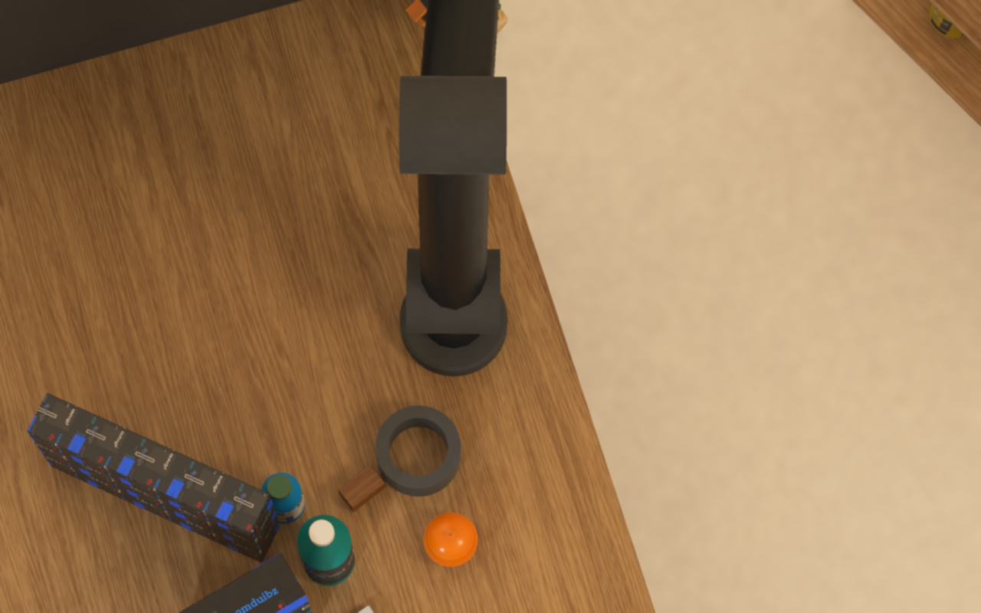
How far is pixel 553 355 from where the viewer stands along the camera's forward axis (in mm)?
3290

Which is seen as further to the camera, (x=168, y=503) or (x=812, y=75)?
(x=812, y=75)

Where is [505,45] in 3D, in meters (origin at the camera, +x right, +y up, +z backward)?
(0.026, 0.447, -4.310)

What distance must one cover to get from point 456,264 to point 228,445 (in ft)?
1.508

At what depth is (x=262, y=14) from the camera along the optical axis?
11.231ft

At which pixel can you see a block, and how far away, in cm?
(361, 488), 320.5 cm

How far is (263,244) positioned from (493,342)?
1.113ft

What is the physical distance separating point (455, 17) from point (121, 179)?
0.715 metres

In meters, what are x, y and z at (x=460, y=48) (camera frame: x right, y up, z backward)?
(-0.033, 0.285, -2.784)

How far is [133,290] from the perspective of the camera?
10.854ft

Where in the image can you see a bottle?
[285, 496]

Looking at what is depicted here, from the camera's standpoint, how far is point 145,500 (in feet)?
10.342

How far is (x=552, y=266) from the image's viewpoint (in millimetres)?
4197

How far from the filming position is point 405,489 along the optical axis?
10.512ft

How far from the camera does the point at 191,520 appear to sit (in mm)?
3134

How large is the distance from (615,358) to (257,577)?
127.9 cm

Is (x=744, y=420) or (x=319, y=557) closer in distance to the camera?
(x=319, y=557)

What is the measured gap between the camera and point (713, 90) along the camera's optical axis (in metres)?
4.291

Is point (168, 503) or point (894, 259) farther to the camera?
point (894, 259)
